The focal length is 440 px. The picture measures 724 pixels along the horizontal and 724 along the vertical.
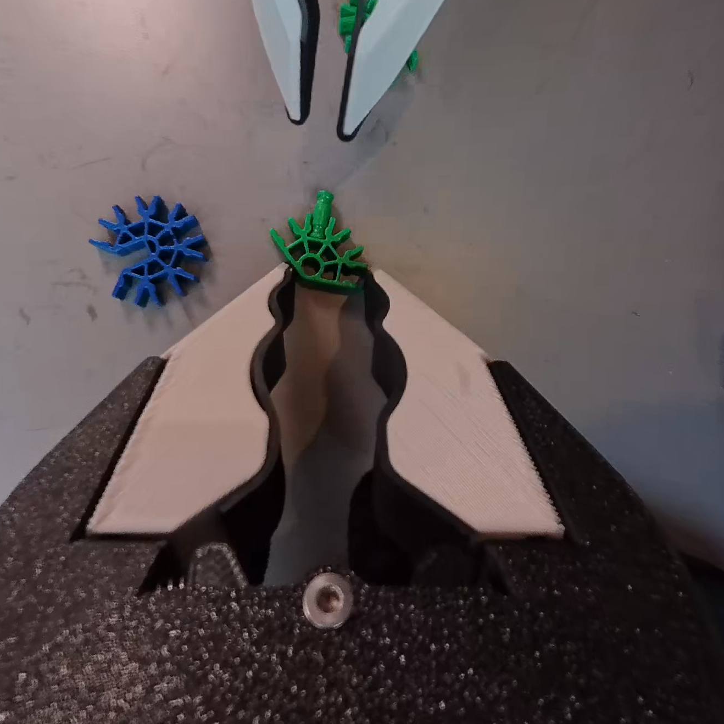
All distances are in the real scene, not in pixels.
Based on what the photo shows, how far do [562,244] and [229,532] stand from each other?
149 mm

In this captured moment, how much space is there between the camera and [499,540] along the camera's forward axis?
0.067 metres

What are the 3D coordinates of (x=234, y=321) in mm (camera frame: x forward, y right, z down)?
(105, -31, -11)

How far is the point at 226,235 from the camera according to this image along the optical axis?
149 millimetres

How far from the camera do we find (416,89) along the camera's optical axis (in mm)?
160

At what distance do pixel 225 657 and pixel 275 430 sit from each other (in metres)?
0.036

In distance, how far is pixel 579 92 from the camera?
0.548 ft

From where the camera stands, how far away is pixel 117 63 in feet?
0.484

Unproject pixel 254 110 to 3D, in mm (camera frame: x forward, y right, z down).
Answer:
(153, -40, -94)

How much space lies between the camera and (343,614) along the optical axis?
55 mm

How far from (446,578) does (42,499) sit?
0.197ft

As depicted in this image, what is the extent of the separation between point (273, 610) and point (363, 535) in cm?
9.9

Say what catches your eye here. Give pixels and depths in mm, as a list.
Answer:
- short green rod (323,211): 147 mm
- green fan connector (317,257): 144 mm
- blue snowflake connector (151,251): 140 mm
- grey worktop (551,191): 164 mm

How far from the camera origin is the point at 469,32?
0.164 m

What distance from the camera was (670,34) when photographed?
172mm
